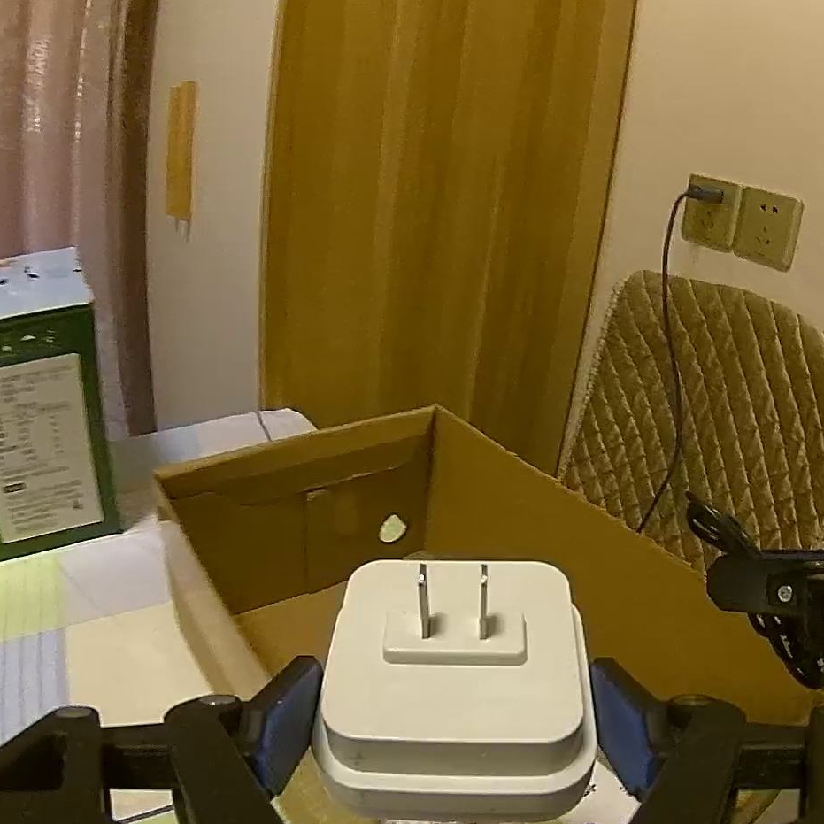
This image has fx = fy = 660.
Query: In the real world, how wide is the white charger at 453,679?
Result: Approx. 0.056 meters
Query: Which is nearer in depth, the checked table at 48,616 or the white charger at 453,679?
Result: The white charger
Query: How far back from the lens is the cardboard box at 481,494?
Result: Approx. 0.459 meters
